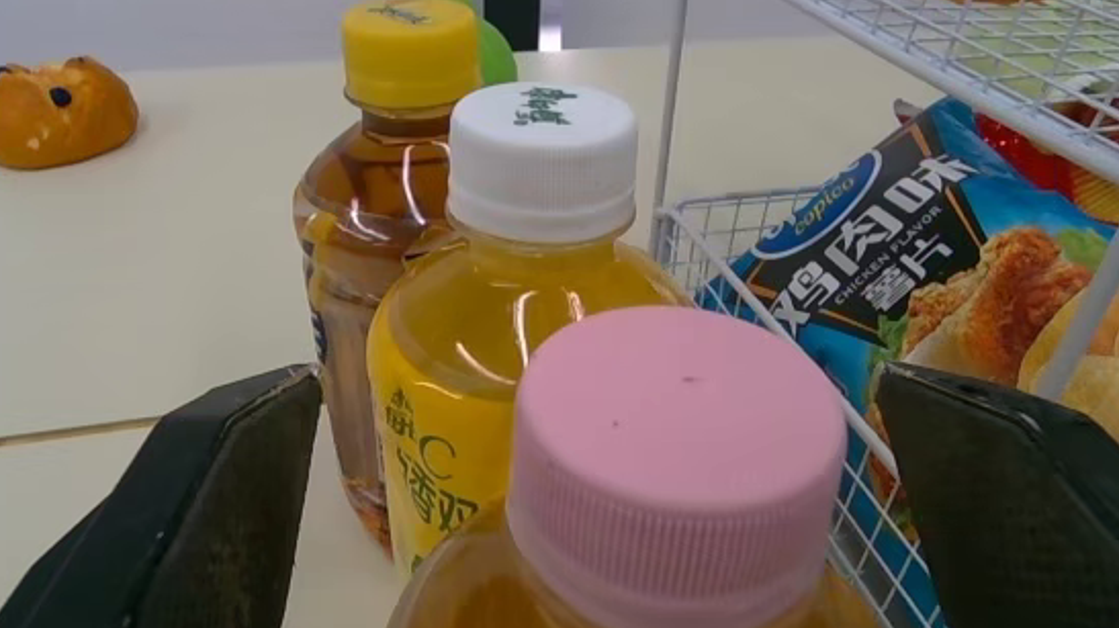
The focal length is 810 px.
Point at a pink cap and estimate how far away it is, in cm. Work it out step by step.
Location: (676, 444)
Edges: (514, 449), (833, 502)
Size in the image = sqrt((833 - 514)**2 + (502 - 449)**2) = 323 px
Actual size ~ 2.8 cm
Depth = focal length * actual size / size in the image = 810 * 2.8 / 323 = 7.0 cm
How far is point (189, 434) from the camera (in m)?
0.074
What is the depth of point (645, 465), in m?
0.065
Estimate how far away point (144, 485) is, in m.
0.067
